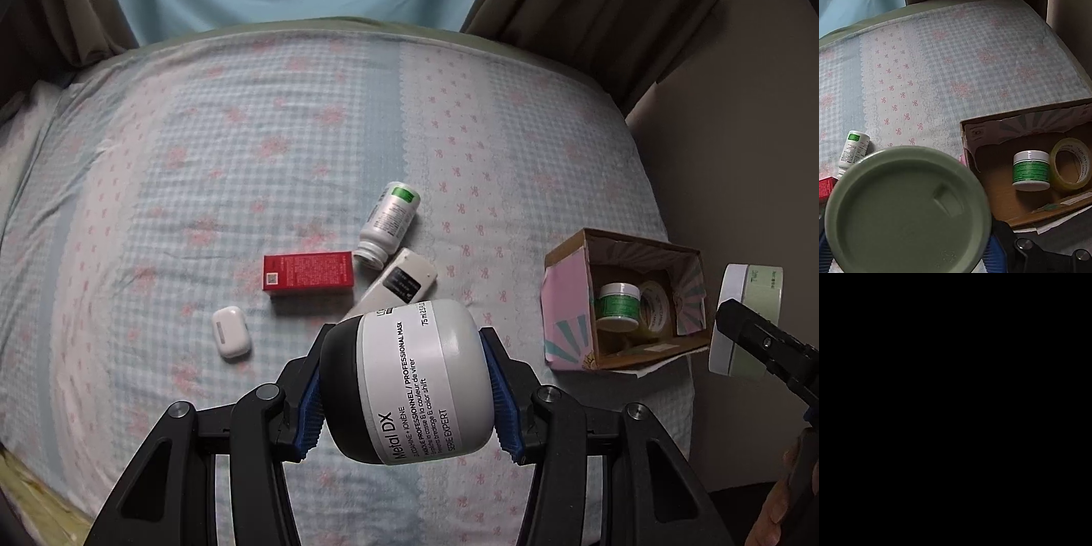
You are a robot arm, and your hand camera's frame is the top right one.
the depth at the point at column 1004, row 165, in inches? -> 15.9in.
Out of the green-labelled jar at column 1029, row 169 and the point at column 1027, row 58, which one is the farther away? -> The point at column 1027, row 58.
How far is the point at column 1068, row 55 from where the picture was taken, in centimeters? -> 50.7cm.
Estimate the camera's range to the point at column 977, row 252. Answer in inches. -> 3.3in.
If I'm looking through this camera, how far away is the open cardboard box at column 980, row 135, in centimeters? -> 38.6cm.
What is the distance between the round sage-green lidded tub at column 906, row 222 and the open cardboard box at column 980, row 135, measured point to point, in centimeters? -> 31.3cm.
